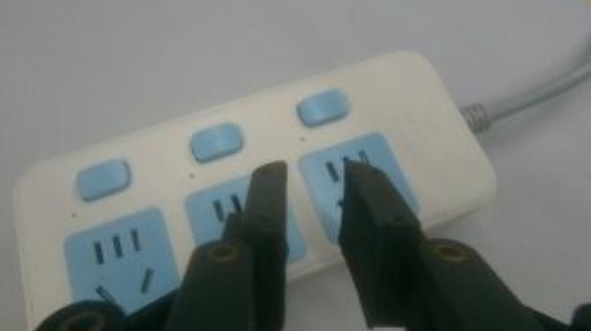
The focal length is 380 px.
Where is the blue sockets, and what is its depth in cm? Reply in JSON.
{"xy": [117, 248], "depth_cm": 12.7}
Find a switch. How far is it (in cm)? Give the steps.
Pixel: (218, 143)
Edges: (191, 150), (241, 133)
Apparent span = √((241 - 191)² + (150 - 133)²) = 53 px
Actual span ≈ 1.9 cm
Depth = focal length · actual span / apparent span = 380 · 1.9 / 53 = 13.6 cm
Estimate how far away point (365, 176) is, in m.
0.091
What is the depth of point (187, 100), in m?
0.181
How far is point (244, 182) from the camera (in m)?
0.135
